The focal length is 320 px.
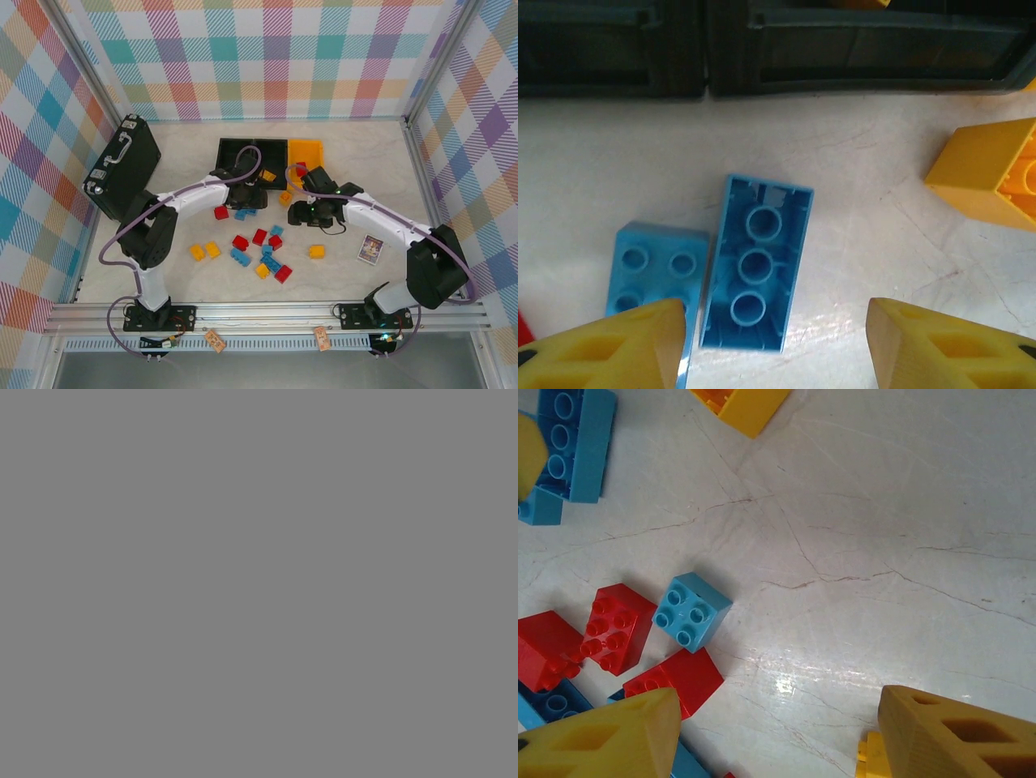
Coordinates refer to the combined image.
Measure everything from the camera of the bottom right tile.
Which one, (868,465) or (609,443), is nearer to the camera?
(868,465)

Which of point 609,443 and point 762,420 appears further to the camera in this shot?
point 609,443

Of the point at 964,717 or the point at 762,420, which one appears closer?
the point at 964,717

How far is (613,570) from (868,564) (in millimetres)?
161

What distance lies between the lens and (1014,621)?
143mm

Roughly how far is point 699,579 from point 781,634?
0.187 ft

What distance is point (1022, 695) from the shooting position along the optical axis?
148 mm

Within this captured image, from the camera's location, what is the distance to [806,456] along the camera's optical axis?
157mm

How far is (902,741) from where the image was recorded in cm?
7.8

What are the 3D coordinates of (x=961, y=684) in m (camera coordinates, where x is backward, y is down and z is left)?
(-0.155, 0.049, -0.093)

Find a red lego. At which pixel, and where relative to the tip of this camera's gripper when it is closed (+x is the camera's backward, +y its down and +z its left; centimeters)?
[617,628], offset (-9.4, -0.9, 9.4)

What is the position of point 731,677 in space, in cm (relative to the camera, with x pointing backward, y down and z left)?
(-19.5, 5.7, 2.5)

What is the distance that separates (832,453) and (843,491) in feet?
0.061

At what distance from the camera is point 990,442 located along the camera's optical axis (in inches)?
5.25

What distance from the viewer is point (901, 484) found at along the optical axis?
0.482 ft

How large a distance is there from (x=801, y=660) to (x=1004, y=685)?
9.9 centimetres

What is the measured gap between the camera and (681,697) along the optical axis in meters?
0.162

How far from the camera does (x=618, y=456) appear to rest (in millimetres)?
190
